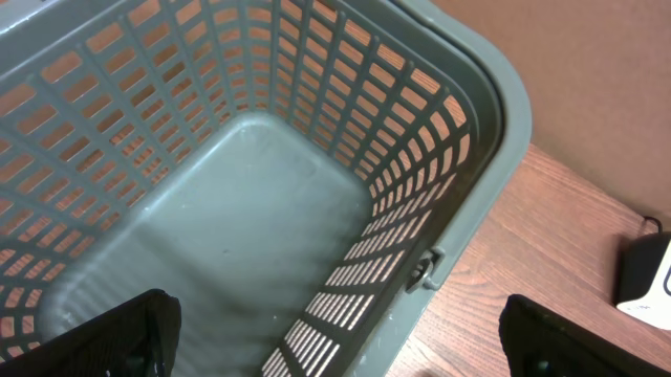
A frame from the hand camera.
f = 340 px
(1) How far would the fingers have to move in a straight line to touch the grey basket near (287,136)?
[a] 83cm
[b] 168cm
[c] 41cm
[d] 343cm
Solution: c
